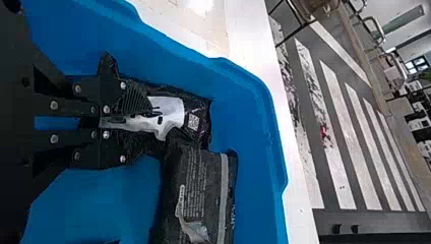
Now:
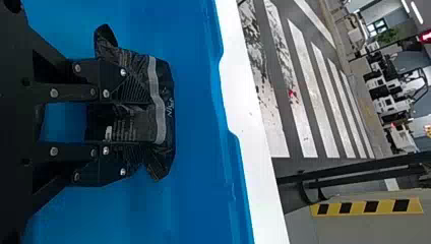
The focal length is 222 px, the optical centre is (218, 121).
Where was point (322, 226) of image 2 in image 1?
out of view
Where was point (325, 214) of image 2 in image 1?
out of view
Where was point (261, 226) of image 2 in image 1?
out of view
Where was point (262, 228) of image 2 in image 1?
out of view
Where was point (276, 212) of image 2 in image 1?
out of view
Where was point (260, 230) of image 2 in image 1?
out of view
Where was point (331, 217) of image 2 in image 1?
out of view
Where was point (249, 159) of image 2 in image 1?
out of view
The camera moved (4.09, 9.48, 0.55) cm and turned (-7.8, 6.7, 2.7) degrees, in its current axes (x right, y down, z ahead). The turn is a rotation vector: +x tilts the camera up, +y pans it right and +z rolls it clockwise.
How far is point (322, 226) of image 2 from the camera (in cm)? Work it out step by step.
Same point in image 1: out of view, so can't triangulate
Depth ≈ 190.5 cm
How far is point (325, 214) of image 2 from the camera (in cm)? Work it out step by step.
Same point in image 1: out of view, so can't triangulate
Depth ≈ 190.0 cm
